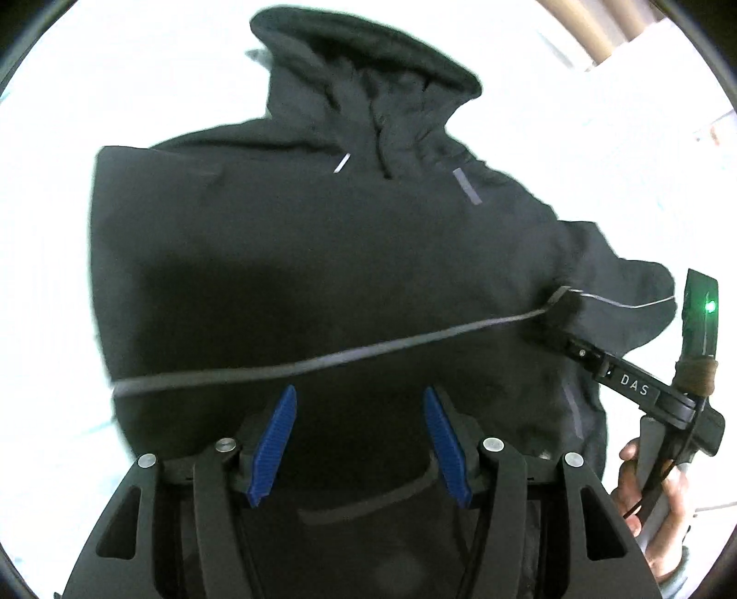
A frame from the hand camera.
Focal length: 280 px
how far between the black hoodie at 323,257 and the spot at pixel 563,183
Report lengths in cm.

51.0 centimeters

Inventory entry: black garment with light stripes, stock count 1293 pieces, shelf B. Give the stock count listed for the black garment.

1293 pieces

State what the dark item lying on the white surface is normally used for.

Wearing on the upper body

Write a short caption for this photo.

A dark garment with light stripes lies spread out on a white surface beneath a gripper.

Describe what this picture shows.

A black high-collared garment with thin light stripes lies on a white surface, with blue-tipped gripper jaws in front of it and a hand holding a black and grey device marked DAS at the right.

